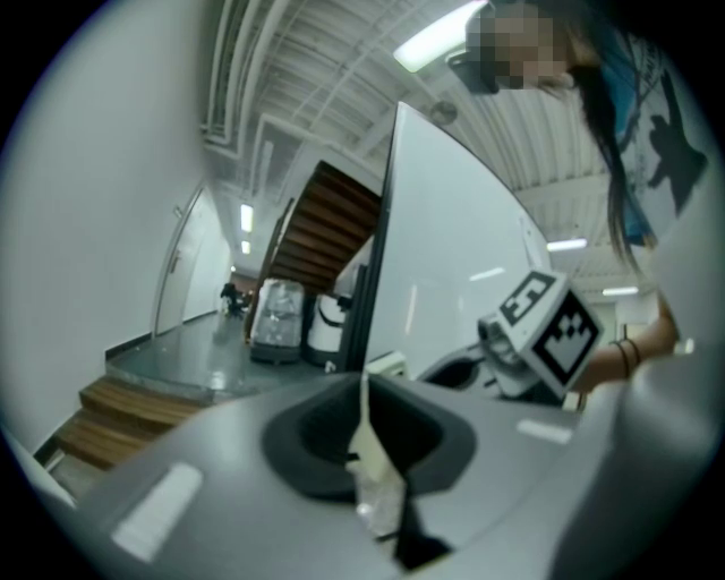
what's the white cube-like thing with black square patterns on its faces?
a fiducial marker cube

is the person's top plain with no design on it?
no, it has a dark design

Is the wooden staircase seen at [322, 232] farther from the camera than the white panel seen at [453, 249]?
Yes

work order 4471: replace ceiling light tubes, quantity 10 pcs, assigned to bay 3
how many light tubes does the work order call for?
the work order calls for 10 pcs.

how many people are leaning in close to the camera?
there is one person close to the camera.

